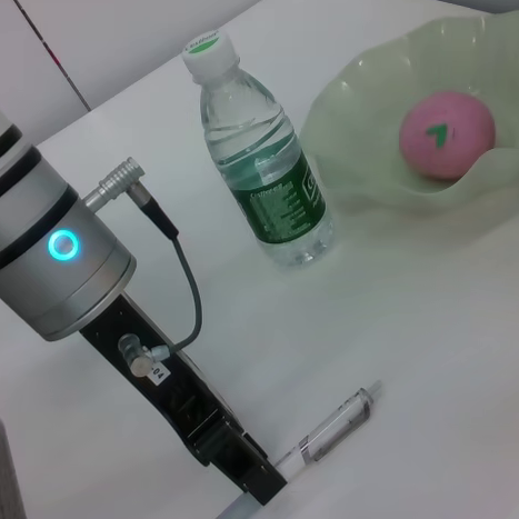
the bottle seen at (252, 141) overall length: 18.2 centimetres
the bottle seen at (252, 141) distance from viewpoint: 44.6 centimetres
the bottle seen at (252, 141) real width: 5.8 centimetres
